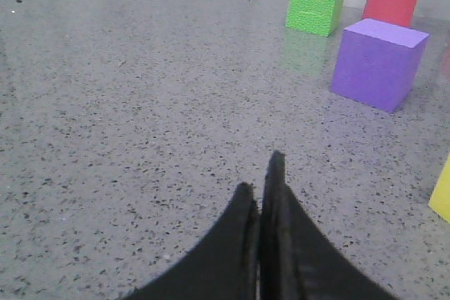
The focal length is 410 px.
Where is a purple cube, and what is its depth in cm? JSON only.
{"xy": [379, 56], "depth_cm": 34.1}
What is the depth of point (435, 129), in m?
0.338
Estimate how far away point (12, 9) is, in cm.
46.5
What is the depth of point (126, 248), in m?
0.187
